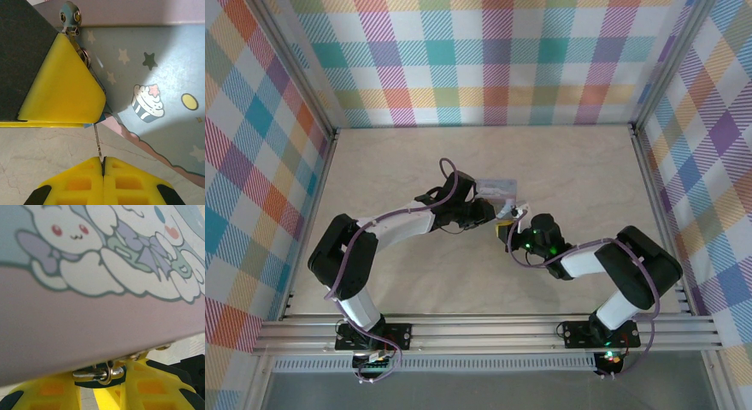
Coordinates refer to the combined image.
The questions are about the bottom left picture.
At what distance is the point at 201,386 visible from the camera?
0.136 m

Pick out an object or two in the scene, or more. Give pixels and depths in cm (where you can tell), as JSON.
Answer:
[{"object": "pale blue cartoon tin", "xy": [92, 269]}, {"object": "padlock", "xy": [100, 375], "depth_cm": 7.3}]

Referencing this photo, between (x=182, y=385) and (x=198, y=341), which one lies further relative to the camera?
(x=198, y=341)

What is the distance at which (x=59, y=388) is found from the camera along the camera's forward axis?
0.209 ft

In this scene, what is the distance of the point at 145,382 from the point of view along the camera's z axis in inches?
2.67

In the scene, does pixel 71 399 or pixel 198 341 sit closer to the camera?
pixel 71 399

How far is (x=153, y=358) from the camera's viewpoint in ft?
1.024

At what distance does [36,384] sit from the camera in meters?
0.066

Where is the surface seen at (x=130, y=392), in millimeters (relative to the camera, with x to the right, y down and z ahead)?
(10, 32, 63)

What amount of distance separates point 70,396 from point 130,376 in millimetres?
27

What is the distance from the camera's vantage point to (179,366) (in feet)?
0.534

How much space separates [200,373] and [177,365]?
0.022 metres

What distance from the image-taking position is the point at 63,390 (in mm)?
64

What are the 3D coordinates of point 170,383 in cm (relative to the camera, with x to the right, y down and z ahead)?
(2.7, 3.0, 6.6)

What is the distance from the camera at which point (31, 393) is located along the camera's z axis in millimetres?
60
